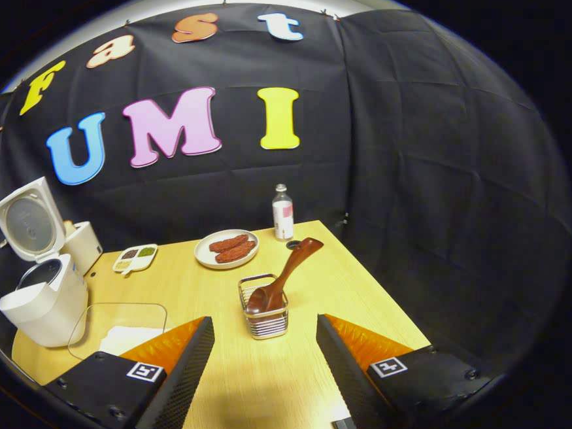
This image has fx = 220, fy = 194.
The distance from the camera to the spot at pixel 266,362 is twenty-seven centimetres.
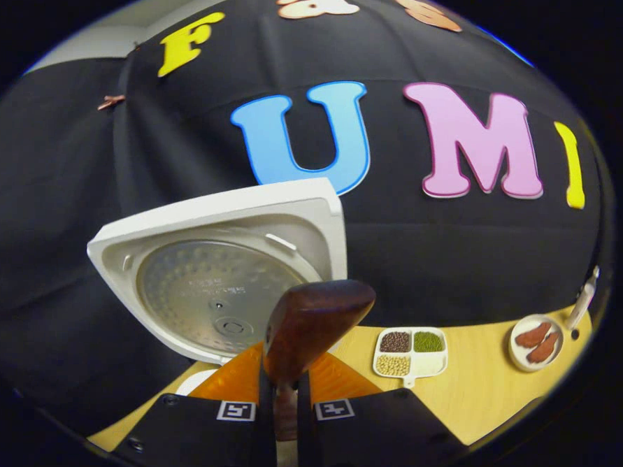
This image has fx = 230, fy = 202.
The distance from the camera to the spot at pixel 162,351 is sixty centimetres.
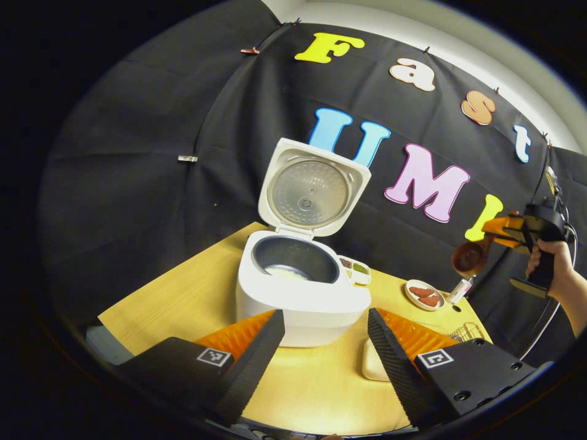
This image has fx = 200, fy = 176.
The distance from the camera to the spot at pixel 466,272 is twenty-four centimetres.
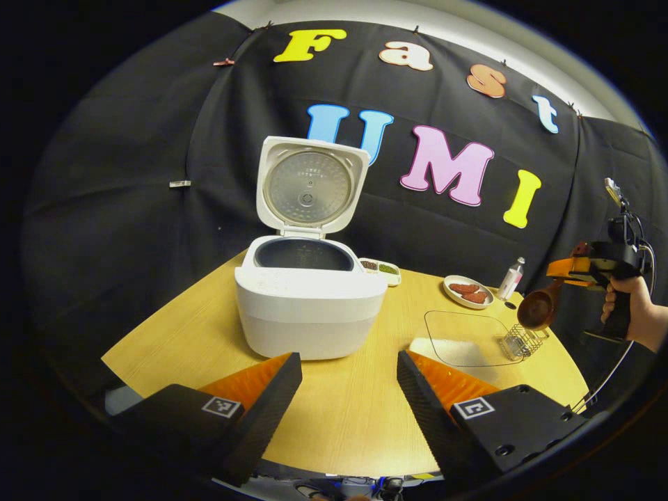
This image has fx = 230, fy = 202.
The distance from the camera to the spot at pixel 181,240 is eighty-two centimetres.
